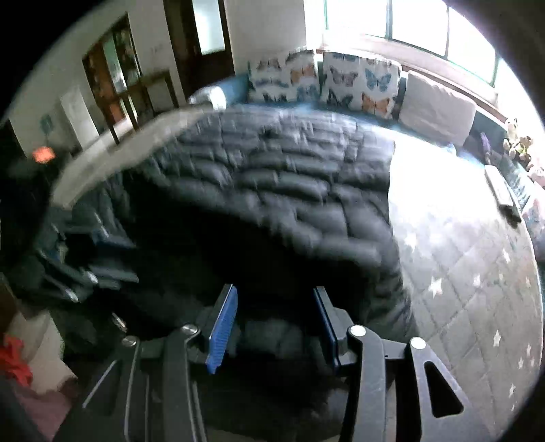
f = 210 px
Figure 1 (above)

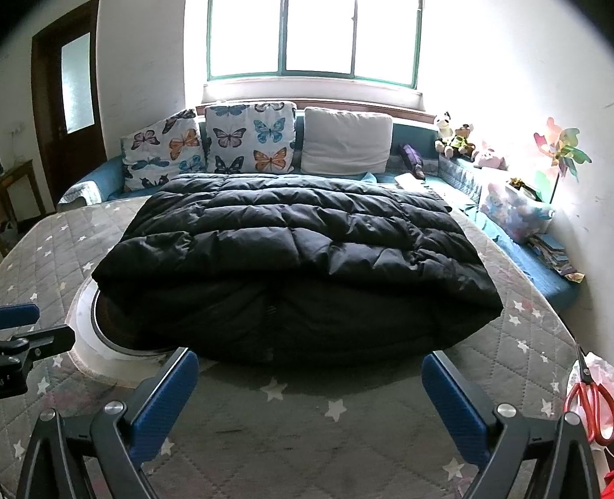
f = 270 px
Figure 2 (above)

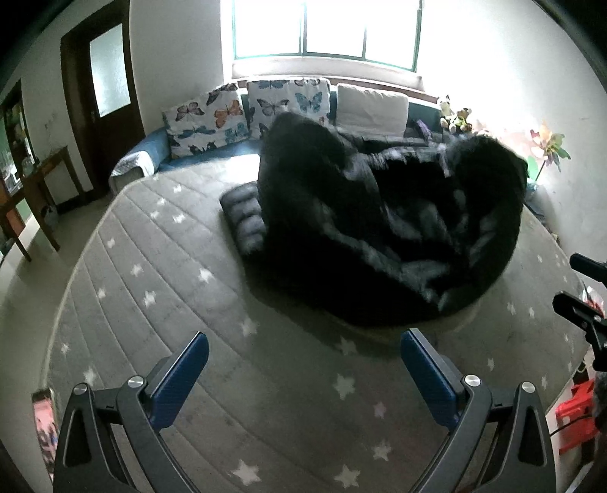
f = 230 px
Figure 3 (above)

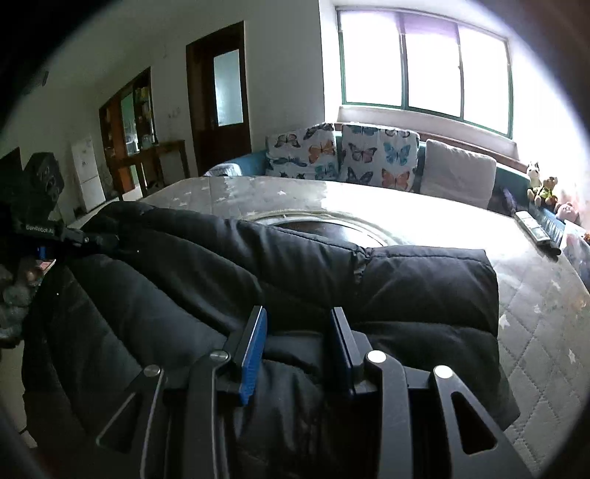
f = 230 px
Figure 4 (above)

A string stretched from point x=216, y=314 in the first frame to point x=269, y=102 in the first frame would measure 5.0 ft.
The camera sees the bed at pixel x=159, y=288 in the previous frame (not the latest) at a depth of 1.0 ft.
